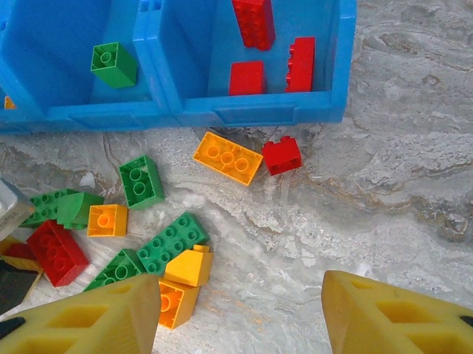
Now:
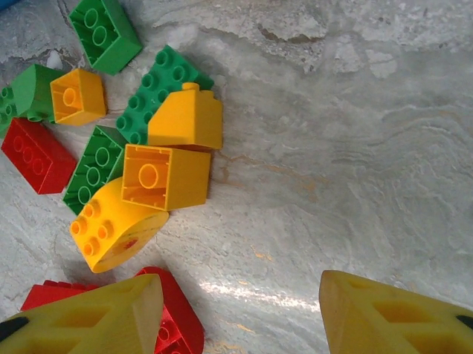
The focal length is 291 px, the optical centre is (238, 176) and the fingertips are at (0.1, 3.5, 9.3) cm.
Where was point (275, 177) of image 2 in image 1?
[239, 310]
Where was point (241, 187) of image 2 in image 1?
[215, 312]
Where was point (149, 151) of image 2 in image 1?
[167, 286]
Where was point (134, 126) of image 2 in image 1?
[152, 257]
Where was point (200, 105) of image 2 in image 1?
[204, 262]
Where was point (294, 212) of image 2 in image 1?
[247, 336]
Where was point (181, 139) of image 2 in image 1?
[187, 281]
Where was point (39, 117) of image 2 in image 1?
[71, 227]
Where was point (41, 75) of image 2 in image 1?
[85, 199]
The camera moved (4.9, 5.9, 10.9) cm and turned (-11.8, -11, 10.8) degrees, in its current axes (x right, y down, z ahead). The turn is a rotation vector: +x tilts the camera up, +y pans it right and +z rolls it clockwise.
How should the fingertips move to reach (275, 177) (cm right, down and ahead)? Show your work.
In image 1: (239, 310)
Lens distortion: small
Corrected for the turn = (239, 310) rotated by (11.8, 11, -10.8) degrees = (312, 238)
Disparity in y = 238 - 177 = 61 px
Pixels from centre = 238 - 176 = 62 px
Depth = (focal length * move down - pixels from centre * move ahead) / disparity = (291 * 5.9 - 62 * 10.9) / 61 = (1716.9 - 675.8) / 61 = 1041.1 / 61 = 17.1 cm
Right of the camera = (x - centre x) * depth / focal length = (275 - 238) * 17.1 / 291 = 2.2 cm
Down from the camera = (y - centre y) * depth / focal length = (177 - 176) * 17.1 / 291 = 0.1 cm
Offset = (right, down, depth) - fingertips = (2.2, 0.1, 17.1) - (0.1, 3.5, 9.3) = (2.1, -3.4, 7.8) cm
Is that point where the fingertips would close? no
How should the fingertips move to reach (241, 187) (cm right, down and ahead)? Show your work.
In image 1: (215, 312)
Lens distortion: small
Corrected for the turn = (215, 312) rotated by (11.8, 11, -10.8) degrees = (290, 242)
Disparity in y = 242 - 187 = 55 px
Pixels from centre = 242 - 176 = 66 px
Depth = (focal length * move down - pixels from centre * move ahead) / disparity = (291 * 5.9 - 66 * 10.9) / 55 = (1716.9 - 719.4) / 55 = 997.5 / 55 = 18.1 cm
Right of the camera = (x - centre x) * depth / focal length = (241 - 238) * 18.1 / 291 = 0.2 cm
Down from the camera = (y - centre y) * depth / focal length = (187 - 176) * 18.1 / 291 = 0.7 cm
Offset = (right, down, depth) - fingertips = (0.2, 0.7, 18.1) - (0.1, 3.5, 9.3) = (0.1, -2.8, 8.8) cm
Is that point where the fingertips would close? no
